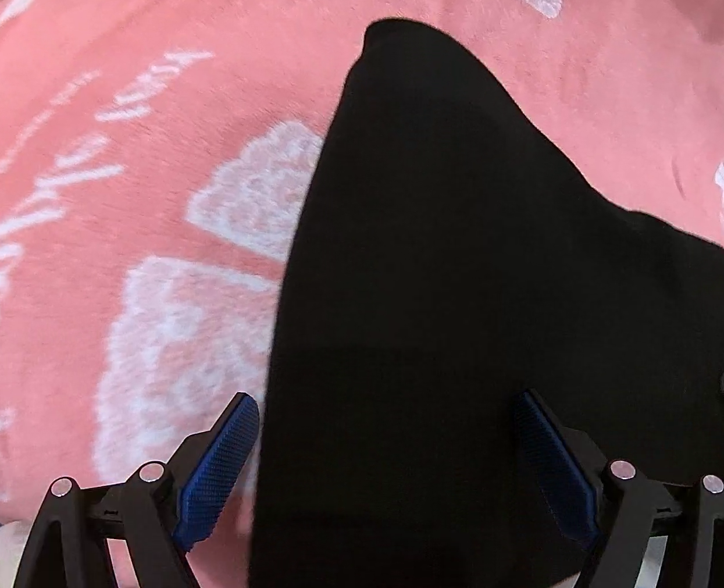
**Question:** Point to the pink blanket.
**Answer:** (x=124, y=114)

